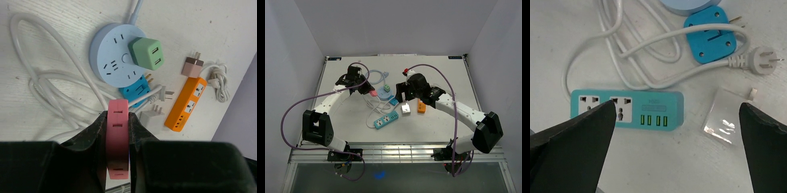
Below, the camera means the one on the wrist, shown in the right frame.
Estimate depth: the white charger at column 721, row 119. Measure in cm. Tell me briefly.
27.9cm, roughly.

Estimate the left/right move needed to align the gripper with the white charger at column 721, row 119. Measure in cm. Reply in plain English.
Roughly 4.7cm to the right for the white charger at column 721, row 119.

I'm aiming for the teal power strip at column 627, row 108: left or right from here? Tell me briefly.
Left, as far as I can tell.

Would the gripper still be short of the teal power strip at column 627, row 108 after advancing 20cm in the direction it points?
No.

